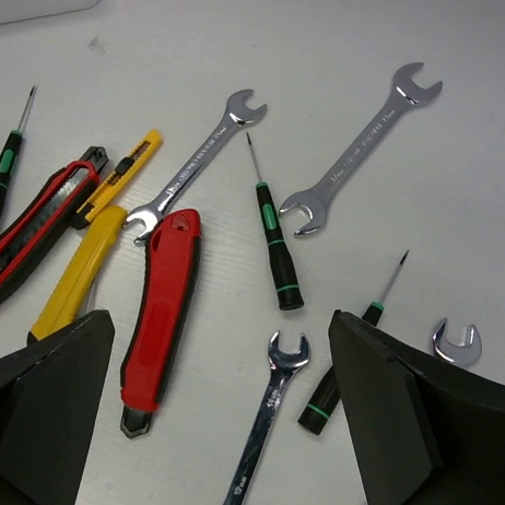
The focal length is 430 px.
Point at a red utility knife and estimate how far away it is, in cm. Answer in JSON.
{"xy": [174, 241], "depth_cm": 30.1}
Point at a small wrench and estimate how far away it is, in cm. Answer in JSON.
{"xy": [239, 115], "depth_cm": 34.7}
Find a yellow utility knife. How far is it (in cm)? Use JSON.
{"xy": [130, 164], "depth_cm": 33.3}
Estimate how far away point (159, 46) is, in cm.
37.3
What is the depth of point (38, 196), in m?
0.322
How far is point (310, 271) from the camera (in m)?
0.309
